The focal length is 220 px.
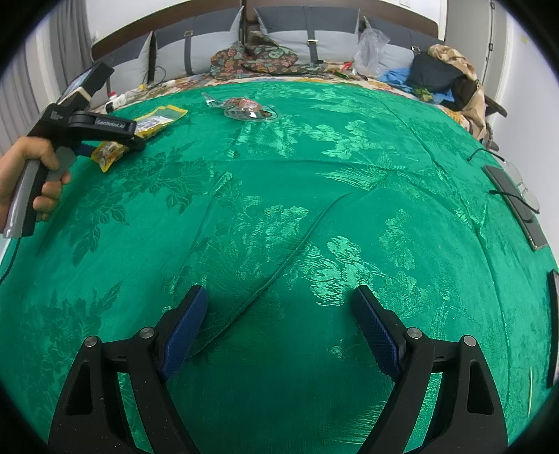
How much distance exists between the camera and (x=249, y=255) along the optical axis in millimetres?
132

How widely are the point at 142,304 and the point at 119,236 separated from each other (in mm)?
71

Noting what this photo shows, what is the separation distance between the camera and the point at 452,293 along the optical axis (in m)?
0.108

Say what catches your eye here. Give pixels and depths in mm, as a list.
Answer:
- small snack pack (245,107): 244 mm
- bag (154,121): 243 mm

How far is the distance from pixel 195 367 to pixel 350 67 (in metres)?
1.148

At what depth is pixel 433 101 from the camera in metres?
0.639

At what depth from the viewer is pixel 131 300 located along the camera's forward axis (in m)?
0.111

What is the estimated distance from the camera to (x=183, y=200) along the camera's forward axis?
165 millimetres

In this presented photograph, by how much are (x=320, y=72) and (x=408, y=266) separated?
93.0cm

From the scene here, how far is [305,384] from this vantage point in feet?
0.281

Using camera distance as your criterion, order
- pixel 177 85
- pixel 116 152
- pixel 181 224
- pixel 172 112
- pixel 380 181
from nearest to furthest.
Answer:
pixel 181 224
pixel 380 181
pixel 116 152
pixel 172 112
pixel 177 85

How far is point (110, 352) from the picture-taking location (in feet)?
0.178

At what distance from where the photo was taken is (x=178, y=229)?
0.147 m

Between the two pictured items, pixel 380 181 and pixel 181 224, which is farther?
pixel 380 181

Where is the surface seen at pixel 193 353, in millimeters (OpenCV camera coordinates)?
(-45, 65, 95)

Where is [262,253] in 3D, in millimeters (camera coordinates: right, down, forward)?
(-9, 14, 134)

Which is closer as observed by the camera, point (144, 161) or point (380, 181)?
point (380, 181)

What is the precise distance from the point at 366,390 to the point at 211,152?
239 millimetres
